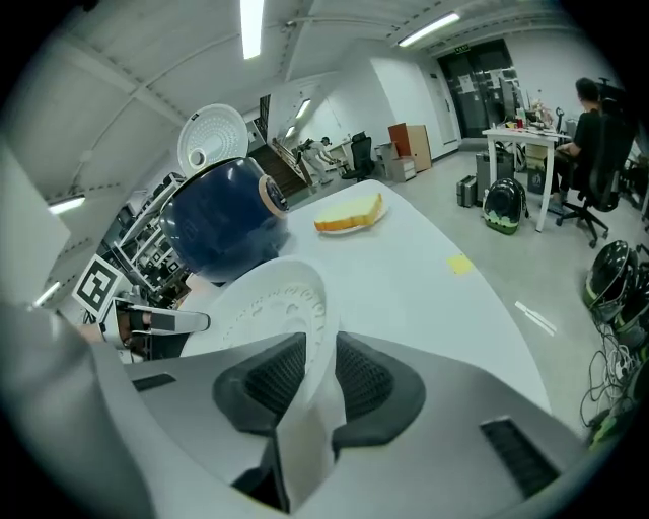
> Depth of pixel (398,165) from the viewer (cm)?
approximately 229.8 cm
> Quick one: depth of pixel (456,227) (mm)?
approximately 1120 mm
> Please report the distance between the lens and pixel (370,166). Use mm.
approximately 2506 mm
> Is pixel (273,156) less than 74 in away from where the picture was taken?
no
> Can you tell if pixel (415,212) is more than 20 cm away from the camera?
yes
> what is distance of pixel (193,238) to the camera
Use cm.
approximately 22.6 cm
